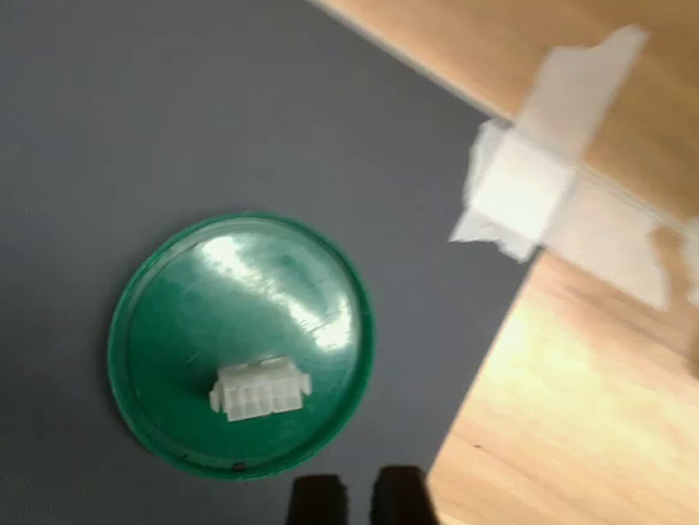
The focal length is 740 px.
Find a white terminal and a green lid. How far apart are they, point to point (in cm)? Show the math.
White terminal: at (260, 387), depth ~ 22.4 cm
Green lid: at (168, 314), depth ~ 23.8 cm
Gap across the image ~ 3.7 cm
Depth gap = 23.8 - 22.4 = 1.4 cm
Straight-line distance = sqrt(gap across the image**2 + depth gap**2) = sqrt(3.7**2 + 1.4**2) = 4.0 cm
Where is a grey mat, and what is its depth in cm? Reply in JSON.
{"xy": [83, 95], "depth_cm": 23.2}
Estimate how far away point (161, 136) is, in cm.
23.8
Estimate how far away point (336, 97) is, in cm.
25.1
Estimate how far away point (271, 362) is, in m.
0.246
